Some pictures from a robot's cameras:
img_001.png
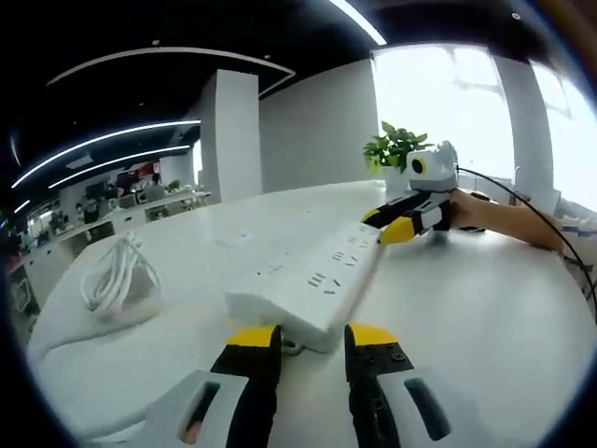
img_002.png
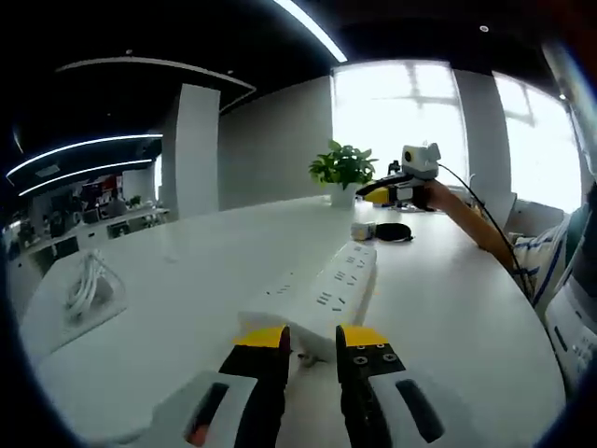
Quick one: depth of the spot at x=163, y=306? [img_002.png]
~0.188 m.

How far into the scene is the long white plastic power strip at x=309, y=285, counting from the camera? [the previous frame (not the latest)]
~0.130 m.

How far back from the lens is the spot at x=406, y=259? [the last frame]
~0.313 m.

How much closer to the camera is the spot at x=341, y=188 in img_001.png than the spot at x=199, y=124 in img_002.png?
1.430 m.

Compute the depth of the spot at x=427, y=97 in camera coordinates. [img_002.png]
~1.796 m.

